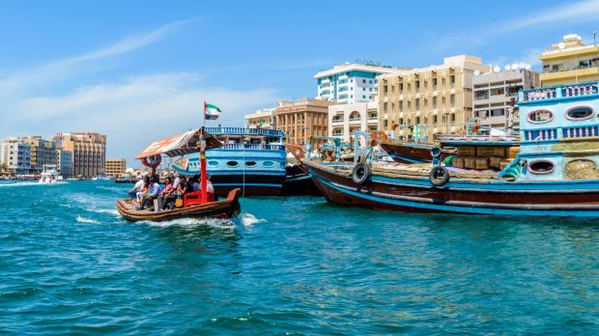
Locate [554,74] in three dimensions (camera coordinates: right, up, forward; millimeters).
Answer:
(22885, 8381, 52031)

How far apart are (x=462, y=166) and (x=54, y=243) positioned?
2207cm

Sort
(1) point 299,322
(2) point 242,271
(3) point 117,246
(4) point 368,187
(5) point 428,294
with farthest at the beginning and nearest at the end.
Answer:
1. (4) point 368,187
2. (3) point 117,246
3. (2) point 242,271
4. (5) point 428,294
5. (1) point 299,322

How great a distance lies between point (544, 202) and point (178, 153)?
50.7 ft

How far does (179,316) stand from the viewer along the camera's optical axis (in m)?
9.11

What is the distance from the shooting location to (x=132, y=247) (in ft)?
52.3

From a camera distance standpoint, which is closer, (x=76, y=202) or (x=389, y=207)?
(x=389, y=207)

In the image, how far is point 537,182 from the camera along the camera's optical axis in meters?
22.2

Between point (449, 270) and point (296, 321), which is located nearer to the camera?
point (296, 321)

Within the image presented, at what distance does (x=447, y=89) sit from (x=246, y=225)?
48604mm

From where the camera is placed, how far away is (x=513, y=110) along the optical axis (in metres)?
36.9

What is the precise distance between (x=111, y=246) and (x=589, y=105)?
1750 cm

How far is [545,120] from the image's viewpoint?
74.4 ft

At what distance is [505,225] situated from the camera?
2048 cm

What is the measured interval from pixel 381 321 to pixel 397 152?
97.1 ft

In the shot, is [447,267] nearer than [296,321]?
No

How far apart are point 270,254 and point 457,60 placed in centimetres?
5573

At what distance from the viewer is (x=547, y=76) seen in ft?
171

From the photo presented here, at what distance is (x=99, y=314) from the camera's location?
30.2 feet

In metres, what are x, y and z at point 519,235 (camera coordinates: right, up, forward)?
(6.83, -2.09, 17.98)

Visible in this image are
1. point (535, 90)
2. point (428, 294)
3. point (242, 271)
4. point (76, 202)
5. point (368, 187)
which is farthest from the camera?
point (76, 202)

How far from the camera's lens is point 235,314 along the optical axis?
916 centimetres

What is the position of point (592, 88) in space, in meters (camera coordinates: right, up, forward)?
(10.97, 2.98, 21.66)
